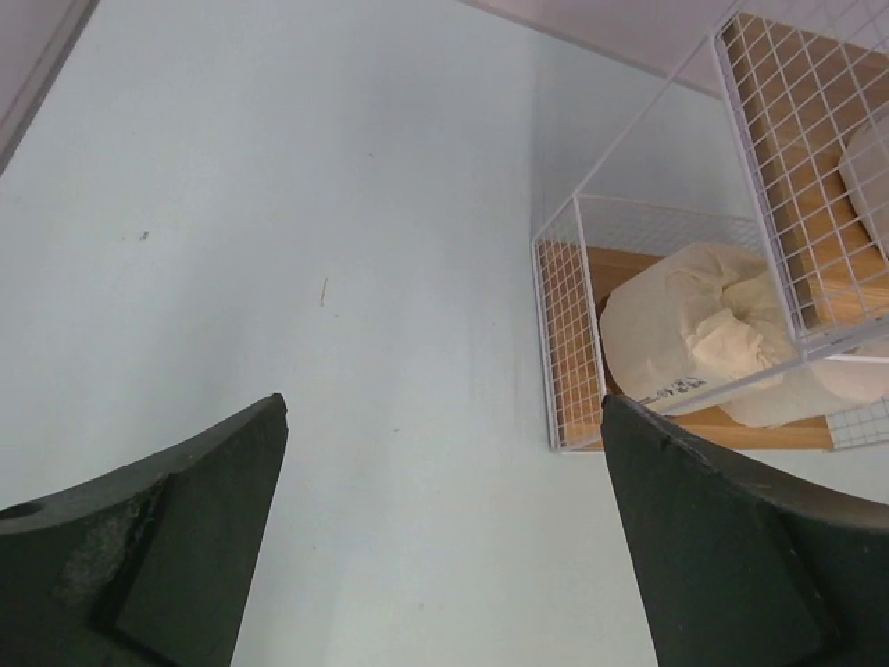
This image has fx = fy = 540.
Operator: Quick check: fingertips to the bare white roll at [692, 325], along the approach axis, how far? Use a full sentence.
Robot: The fingertips would draw even with the bare white roll at [692, 325] after a forward move of 15.0cm.
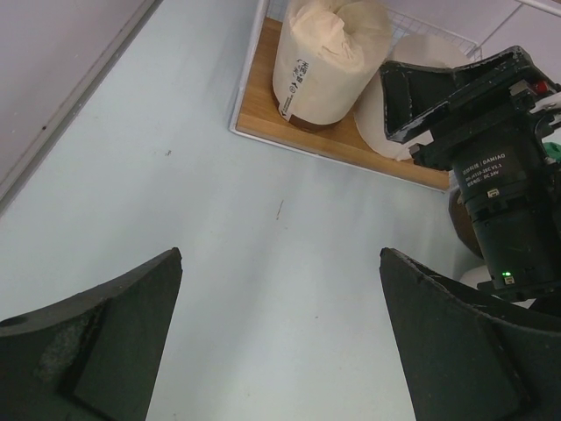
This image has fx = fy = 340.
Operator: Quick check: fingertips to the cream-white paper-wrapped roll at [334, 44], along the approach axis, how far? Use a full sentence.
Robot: The fingertips would draw even with the cream-white paper-wrapped roll at [334, 44] after a forward move of 24.0cm.
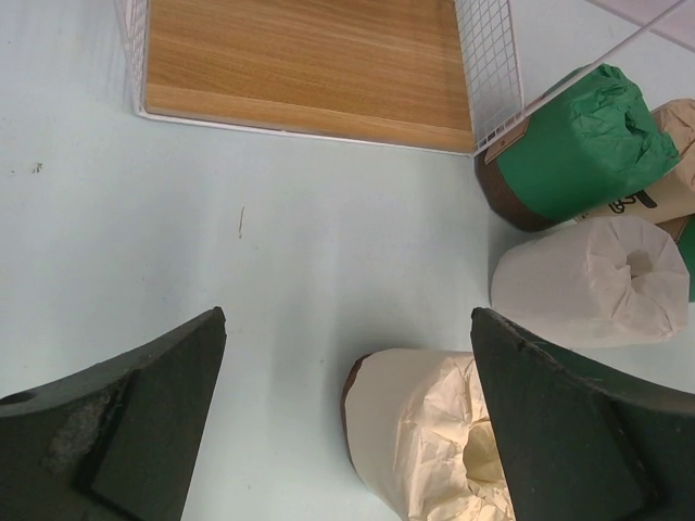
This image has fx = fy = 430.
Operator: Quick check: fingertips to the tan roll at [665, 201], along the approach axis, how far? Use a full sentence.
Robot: The fingertips would draw even with the tan roll at [665, 201] after a forward move of 20.3cm.
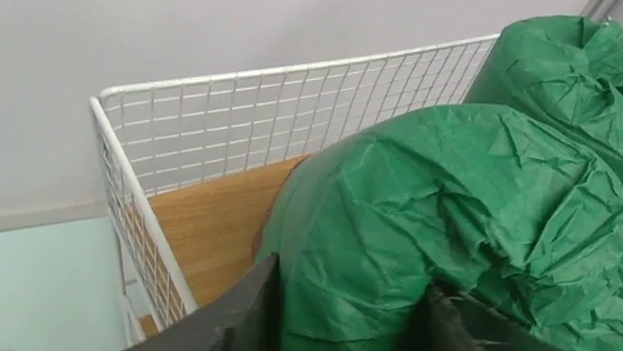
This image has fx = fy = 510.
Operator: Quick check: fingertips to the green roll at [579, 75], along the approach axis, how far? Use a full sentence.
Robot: The fingertips would draw even with the green roll at [579, 75] after a forward move of 10.2cm.
